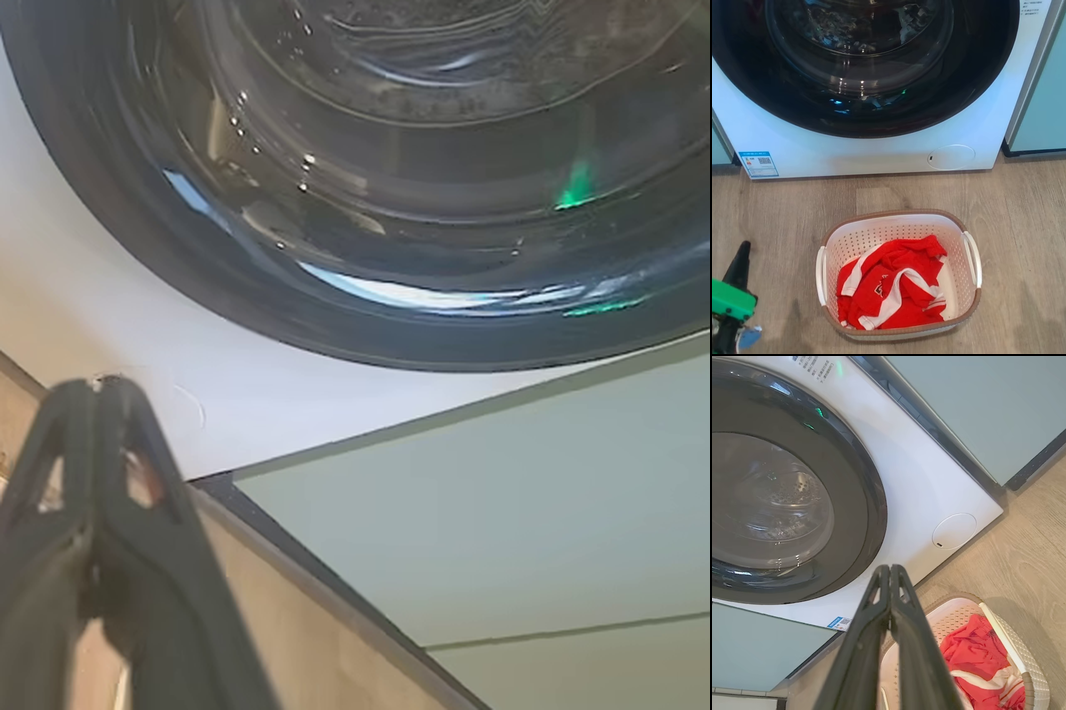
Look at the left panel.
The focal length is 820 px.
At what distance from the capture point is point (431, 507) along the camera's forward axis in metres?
0.820

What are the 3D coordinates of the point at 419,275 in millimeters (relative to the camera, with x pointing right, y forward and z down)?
(37, 528, -49)

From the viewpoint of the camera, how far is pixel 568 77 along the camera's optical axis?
47.7 centimetres

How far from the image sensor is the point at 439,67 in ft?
1.551

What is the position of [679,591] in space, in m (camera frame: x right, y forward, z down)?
(0.304, 0.924, 0.229)

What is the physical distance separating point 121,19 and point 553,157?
25.6 cm

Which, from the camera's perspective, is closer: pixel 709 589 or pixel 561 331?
pixel 561 331

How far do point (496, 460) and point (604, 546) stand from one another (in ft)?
0.592

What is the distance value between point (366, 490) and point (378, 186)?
36.5 cm

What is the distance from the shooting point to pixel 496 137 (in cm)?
50.6

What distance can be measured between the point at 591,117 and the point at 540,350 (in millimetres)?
142

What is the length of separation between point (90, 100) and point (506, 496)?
535mm

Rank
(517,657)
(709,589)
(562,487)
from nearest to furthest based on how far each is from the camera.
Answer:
(562,487)
(709,589)
(517,657)

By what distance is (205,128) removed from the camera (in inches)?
17.81

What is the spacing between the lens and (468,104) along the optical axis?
491mm

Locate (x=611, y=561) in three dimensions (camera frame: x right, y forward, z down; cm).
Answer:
(23.2, 88.4, 19.5)

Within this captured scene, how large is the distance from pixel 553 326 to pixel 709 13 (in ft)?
0.614

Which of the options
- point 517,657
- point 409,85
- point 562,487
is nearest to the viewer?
point 409,85

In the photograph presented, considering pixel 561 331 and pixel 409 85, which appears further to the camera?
pixel 561 331

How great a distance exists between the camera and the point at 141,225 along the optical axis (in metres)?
0.474

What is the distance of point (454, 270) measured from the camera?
525 millimetres

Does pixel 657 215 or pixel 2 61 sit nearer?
pixel 2 61

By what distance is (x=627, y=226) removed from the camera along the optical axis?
1.652 ft
